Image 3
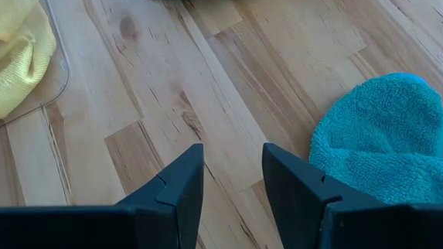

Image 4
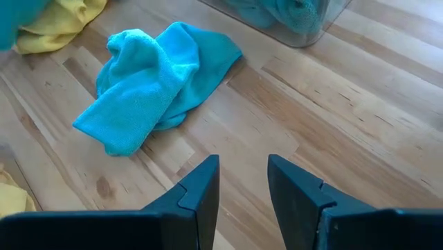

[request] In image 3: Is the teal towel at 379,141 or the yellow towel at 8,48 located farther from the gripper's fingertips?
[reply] The yellow towel
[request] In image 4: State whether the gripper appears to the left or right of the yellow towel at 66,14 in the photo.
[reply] Right
